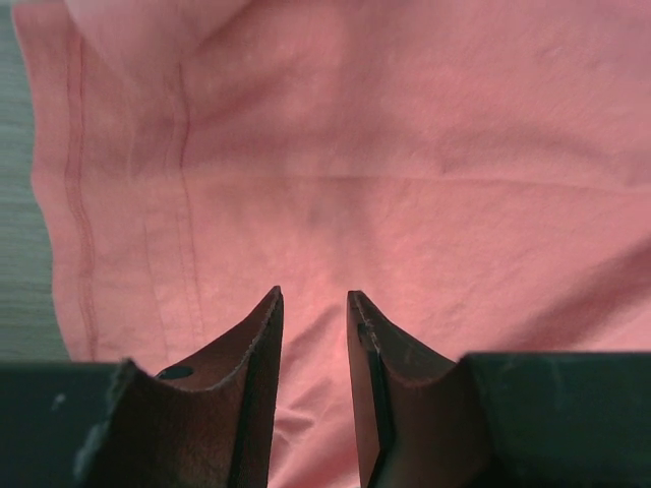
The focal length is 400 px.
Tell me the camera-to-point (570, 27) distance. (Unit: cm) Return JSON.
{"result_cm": 14.2}
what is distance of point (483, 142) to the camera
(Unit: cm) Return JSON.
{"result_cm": 16.3}
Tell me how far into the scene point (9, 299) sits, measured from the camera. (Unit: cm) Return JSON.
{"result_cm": 20.0}
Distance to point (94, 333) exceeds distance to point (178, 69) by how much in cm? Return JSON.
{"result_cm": 6.4}
